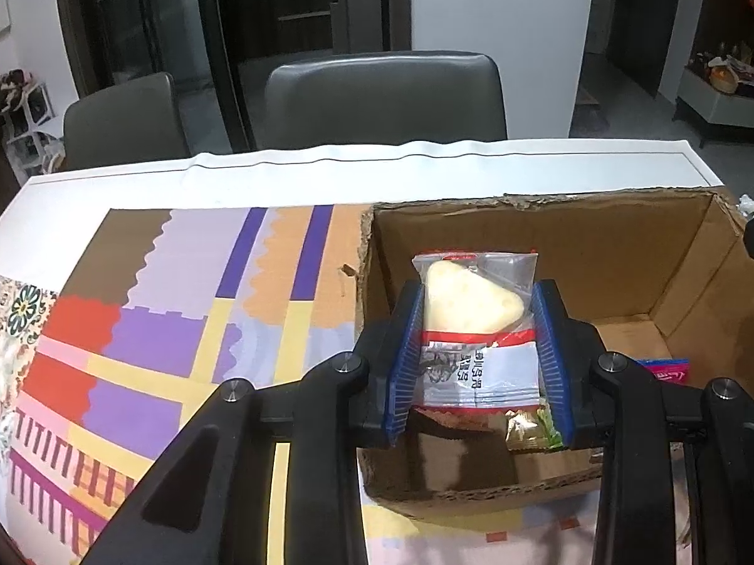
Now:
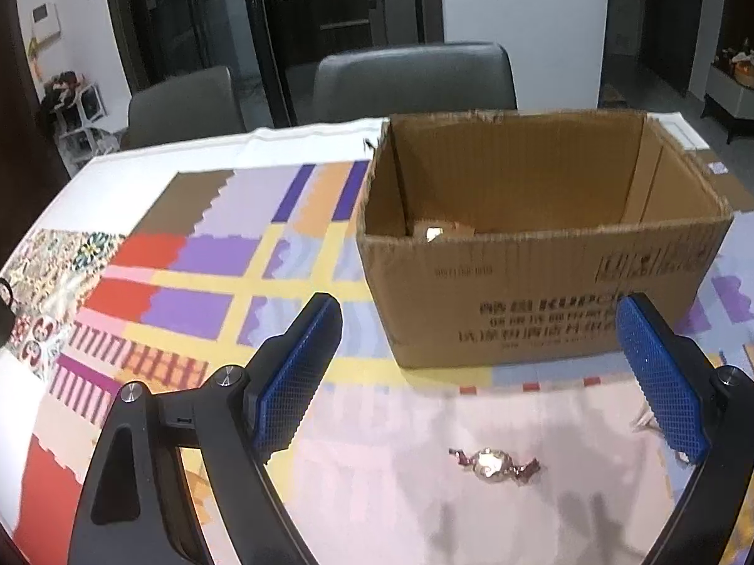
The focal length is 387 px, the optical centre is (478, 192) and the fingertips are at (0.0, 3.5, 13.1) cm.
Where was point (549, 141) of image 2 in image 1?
[592, 224]
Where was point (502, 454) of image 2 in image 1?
out of view
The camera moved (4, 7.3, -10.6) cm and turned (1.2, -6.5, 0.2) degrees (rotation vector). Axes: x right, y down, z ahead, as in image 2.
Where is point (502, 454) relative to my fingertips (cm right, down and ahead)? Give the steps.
Match in image 1: out of view, so can't triangulate
Estimated depth: about 21.9 cm
Right of the camera: about 1.7 cm
Down from the camera: about 17.8 cm
From the fingertips = (right, down, depth) - fingertips = (1.7, 17.8, 21.9) - (0.0, 3.5, 13.1) = (1.7, 14.3, 8.8) cm
Would the fingertips close on that exact spot? no
